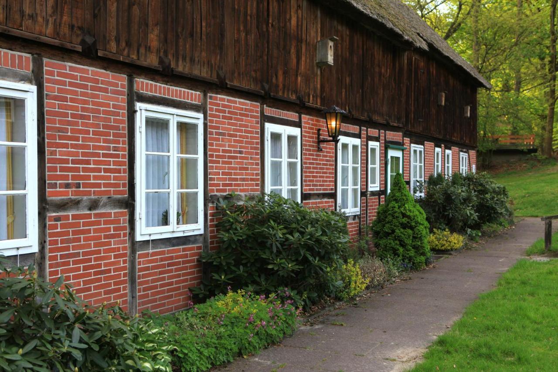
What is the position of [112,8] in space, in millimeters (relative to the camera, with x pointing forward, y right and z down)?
(5246, -1684, -1793)

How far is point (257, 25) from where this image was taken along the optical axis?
7.58 metres

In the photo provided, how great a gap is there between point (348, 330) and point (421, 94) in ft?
34.8

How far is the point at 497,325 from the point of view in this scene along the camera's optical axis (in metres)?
5.96

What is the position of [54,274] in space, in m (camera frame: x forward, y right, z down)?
(4.66, -2.02, 0.80)

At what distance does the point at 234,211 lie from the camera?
682cm

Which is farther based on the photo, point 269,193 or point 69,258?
point 269,193

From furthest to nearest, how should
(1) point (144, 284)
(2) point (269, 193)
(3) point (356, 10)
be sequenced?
1. (3) point (356, 10)
2. (2) point (269, 193)
3. (1) point (144, 284)

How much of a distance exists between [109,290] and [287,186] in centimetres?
385

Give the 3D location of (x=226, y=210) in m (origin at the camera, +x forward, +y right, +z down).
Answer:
(6.66, -0.68, 0.32)

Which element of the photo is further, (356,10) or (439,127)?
(439,127)

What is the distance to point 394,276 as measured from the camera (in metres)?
9.28

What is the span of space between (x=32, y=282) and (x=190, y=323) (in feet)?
6.46

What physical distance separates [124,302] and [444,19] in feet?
98.4

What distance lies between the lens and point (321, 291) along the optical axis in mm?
7141

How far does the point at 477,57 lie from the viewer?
2970 cm

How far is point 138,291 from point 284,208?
223 cm

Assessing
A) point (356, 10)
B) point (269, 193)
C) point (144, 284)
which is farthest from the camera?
point (356, 10)

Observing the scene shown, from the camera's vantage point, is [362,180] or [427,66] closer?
[362,180]

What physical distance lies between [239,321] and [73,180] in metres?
2.13

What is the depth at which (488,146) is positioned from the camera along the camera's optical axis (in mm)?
33594

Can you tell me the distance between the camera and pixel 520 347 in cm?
518

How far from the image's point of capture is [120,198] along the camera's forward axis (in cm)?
538
